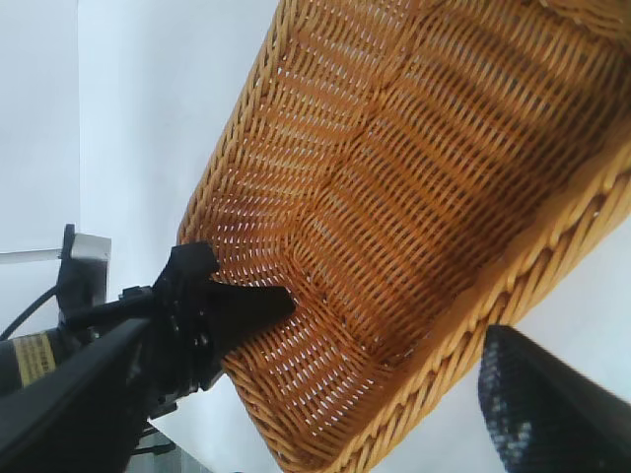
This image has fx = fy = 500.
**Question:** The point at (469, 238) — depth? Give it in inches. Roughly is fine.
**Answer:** About 11 inches

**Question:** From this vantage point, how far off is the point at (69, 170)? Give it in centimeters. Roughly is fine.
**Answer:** About 73 centimeters

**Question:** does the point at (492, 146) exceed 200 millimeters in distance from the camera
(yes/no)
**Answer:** Yes

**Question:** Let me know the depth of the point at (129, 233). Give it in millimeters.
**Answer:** About 584 millimeters

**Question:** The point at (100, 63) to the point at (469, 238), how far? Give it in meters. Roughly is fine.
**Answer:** About 0.53 meters

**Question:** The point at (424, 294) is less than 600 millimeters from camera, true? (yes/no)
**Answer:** Yes

